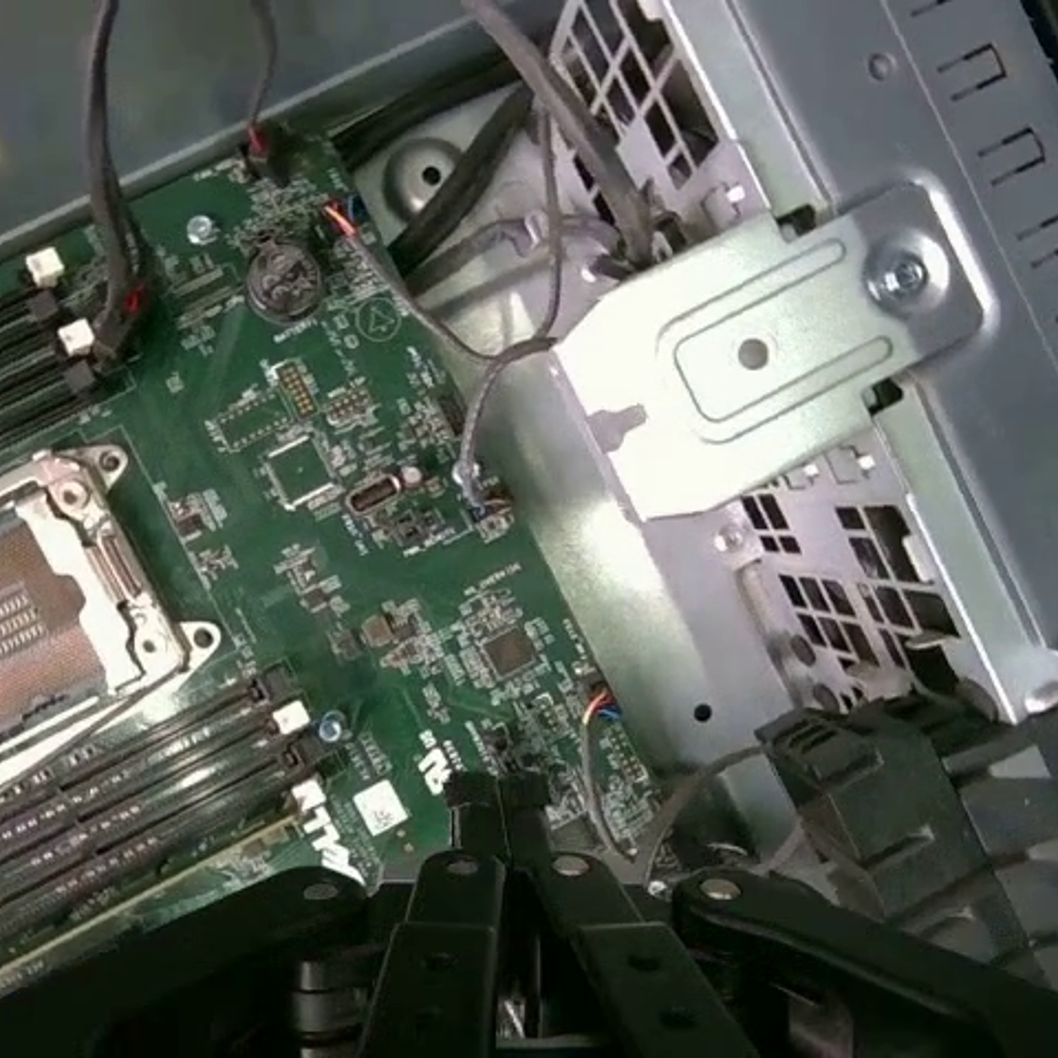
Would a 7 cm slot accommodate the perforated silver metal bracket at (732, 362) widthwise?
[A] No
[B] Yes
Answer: B
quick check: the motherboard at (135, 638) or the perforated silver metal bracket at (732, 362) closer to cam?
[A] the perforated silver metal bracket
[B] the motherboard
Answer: A
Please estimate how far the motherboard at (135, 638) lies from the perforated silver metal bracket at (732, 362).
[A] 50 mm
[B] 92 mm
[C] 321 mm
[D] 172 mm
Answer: D
